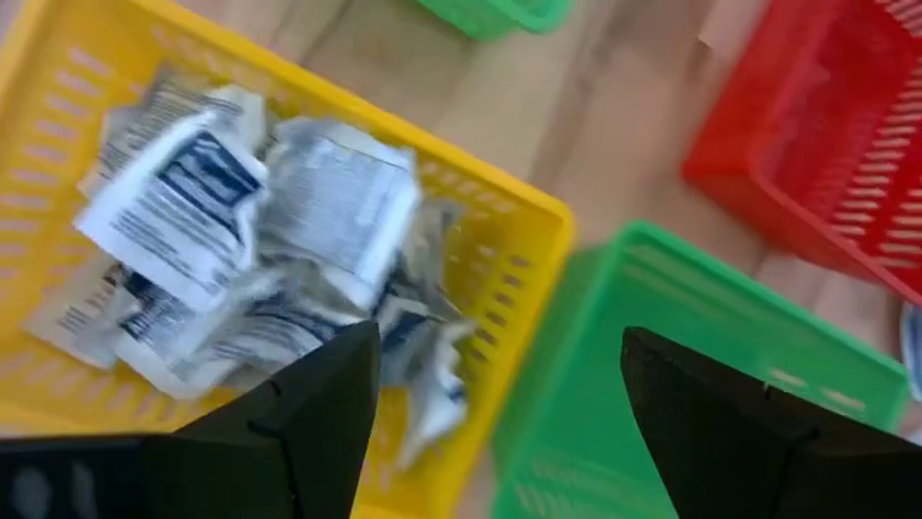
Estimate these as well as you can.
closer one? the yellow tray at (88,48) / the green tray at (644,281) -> The yellow tray.
